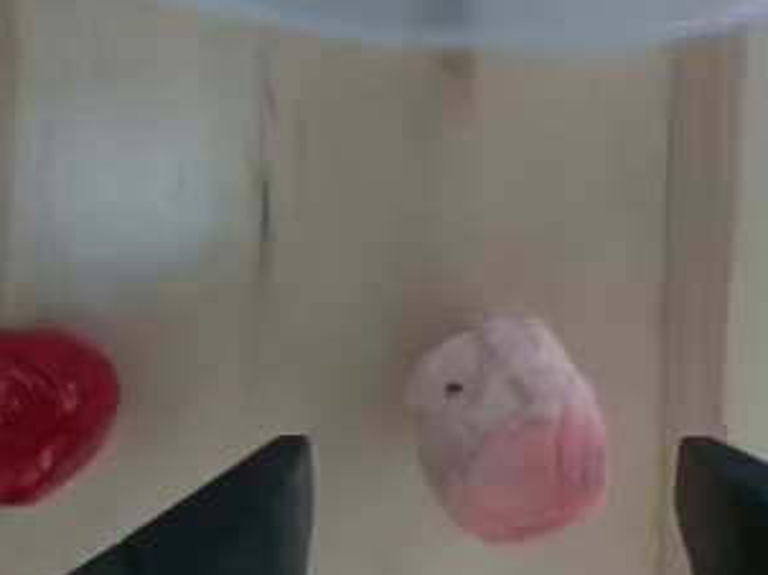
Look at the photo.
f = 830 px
Q: In the frame, is the small pink berry to the right or to the left of the red cherry?
A. left
B. right
A: B
Q: if the fingers only open to 6 centimeters, is the small pink berry narrow enough for them?
A. No
B. Yes
A: B
